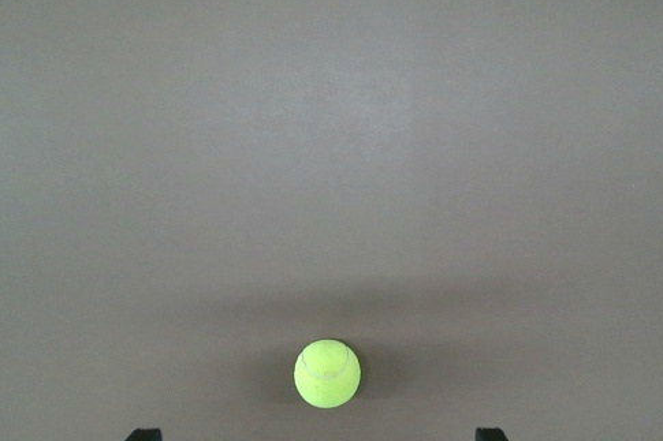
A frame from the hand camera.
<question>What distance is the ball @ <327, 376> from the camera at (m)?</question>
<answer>0.495</answer>
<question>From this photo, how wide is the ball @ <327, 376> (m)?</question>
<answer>0.066</answer>
